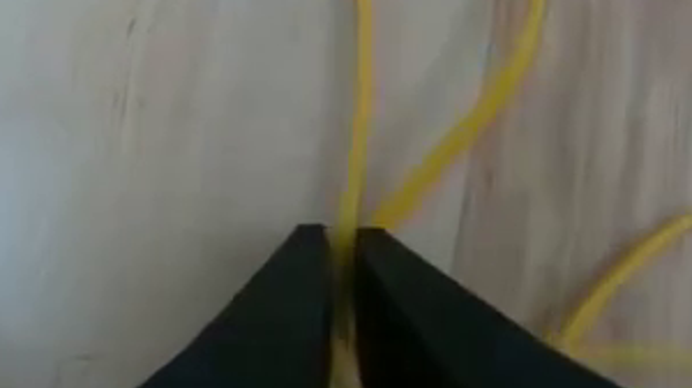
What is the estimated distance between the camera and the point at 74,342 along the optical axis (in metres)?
0.09

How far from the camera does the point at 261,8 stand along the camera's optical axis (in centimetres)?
9.7

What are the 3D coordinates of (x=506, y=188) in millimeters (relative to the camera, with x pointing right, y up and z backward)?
(22, 1, -105)

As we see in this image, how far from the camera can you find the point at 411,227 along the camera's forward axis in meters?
0.10

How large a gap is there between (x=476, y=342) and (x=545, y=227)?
0.04m

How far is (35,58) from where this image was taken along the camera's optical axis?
91mm

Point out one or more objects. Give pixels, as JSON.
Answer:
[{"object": "yellow rubber band", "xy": [450, 12]}]

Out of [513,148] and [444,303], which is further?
[513,148]

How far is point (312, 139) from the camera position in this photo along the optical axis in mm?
97

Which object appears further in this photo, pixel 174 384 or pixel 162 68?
pixel 162 68

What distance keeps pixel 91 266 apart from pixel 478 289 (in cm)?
5.1

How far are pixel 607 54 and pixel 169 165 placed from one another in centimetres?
6.4

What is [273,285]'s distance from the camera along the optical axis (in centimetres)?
8.6

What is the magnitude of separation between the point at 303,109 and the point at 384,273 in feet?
0.08

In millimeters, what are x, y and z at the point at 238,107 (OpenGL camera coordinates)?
(-14, 11, -95)

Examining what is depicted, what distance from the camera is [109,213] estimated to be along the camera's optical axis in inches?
3.58

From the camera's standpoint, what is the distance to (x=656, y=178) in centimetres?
10.8
